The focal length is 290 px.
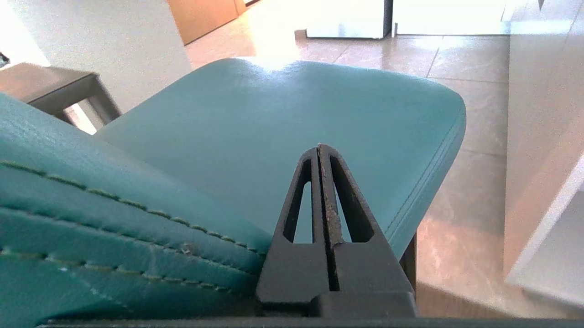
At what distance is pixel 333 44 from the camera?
88.28 inches

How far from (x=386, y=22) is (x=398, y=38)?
153mm

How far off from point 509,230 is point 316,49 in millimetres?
1827

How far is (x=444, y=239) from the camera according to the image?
0.832m

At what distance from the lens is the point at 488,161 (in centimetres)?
103.8

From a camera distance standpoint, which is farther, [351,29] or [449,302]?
[351,29]

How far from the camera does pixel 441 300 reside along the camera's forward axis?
709mm

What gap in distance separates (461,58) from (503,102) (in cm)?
51.9

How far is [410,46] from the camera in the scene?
1962mm

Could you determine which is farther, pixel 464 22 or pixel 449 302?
pixel 464 22

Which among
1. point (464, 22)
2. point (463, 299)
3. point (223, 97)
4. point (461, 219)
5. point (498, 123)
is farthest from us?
point (464, 22)

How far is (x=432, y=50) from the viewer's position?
6.075ft

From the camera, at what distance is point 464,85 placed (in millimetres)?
1458

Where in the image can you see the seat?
(273,118)

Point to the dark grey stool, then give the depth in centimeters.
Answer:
(55, 88), 61.7 centimeters

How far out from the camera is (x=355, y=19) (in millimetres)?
2223

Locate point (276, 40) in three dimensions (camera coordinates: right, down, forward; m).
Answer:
(-0.148, -1.106, 2.557)

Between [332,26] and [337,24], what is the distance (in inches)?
1.86

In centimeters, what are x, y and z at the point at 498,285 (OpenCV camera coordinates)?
(50.5, 29.4, 71.0)
